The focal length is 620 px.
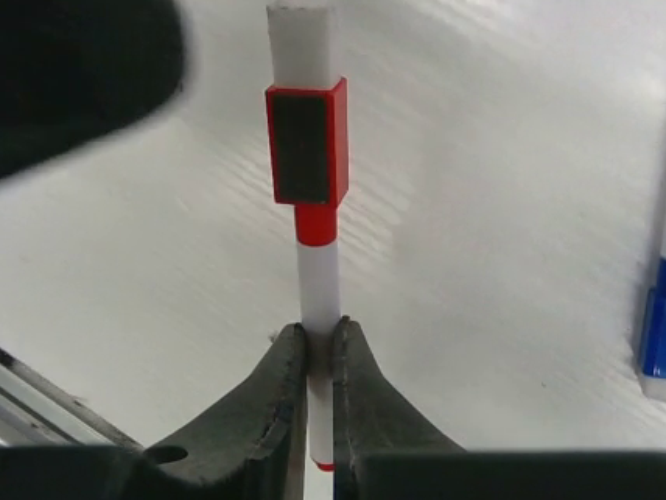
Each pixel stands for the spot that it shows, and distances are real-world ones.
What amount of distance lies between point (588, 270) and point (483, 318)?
34 millimetres

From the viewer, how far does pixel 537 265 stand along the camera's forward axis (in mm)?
179

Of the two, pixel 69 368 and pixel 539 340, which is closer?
pixel 539 340

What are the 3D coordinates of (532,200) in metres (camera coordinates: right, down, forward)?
(0.057, -0.014, 0.175)

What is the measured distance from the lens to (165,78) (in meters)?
0.061

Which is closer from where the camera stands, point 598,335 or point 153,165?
point 598,335

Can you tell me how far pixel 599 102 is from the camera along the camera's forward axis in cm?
16.4

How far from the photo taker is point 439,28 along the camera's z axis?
0.173 meters

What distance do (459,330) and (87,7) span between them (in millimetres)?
158

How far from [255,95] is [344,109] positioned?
0.273 ft

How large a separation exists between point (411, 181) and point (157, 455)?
129 mm

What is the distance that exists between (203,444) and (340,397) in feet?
0.085

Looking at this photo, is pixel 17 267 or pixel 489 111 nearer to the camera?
pixel 489 111

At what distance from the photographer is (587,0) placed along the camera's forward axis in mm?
160

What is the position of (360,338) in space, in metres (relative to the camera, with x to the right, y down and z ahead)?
(0.006, 0.019, 0.129)

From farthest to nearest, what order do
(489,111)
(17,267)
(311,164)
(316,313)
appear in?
(17,267), (489,111), (316,313), (311,164)

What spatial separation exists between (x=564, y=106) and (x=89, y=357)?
7.51 inches

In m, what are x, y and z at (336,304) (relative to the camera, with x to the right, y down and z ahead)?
(0.001, 0.012, 0.138)

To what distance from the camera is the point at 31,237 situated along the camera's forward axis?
23.3cm

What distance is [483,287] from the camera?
0.609ft

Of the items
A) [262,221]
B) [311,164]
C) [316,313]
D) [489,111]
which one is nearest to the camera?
[311,164]

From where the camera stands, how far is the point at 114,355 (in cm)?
23.5

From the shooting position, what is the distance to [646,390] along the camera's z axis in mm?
174
